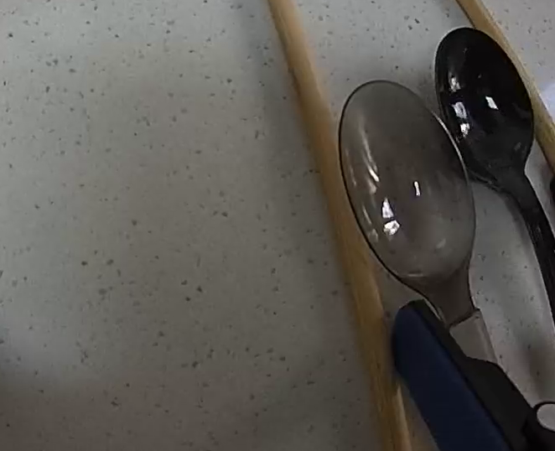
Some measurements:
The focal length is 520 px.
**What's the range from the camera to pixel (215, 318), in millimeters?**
118 millimeters

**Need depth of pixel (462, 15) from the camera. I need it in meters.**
0.144 meters

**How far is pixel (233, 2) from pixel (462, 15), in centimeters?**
7.1 centimeters

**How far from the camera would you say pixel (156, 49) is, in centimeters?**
12.5 centimeters

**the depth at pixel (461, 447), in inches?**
3.4 inches

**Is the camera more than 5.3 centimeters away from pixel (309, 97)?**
yep

